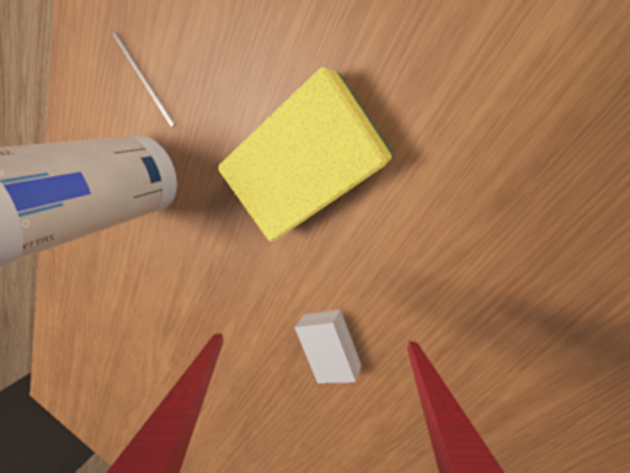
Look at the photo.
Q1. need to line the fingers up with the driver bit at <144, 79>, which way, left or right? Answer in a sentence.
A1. Relative to the gripper, the driver bit at <144, 79> is on the left.

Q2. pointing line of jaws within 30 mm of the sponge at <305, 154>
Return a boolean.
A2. False

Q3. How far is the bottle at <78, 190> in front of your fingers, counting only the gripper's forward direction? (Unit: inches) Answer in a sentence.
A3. In the gripper's forward direction, the gap from the tips to the bottle at <78, 190> measures 2.6 in.

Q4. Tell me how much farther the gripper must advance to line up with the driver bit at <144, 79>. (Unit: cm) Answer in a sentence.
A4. The driver bit at <144, 79> lies ahead of the gripper tips, along the gripper axis, by 14.7 cm.

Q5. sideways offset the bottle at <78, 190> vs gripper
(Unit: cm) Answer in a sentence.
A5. The horizontal offset in the image from the tool tip to the bottle at <78, 190> is 14.3 cm left.

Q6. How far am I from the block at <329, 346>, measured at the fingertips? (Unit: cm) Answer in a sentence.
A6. From the fingertips, the distance to the block at <329, 346> comes to 9.3 cm.

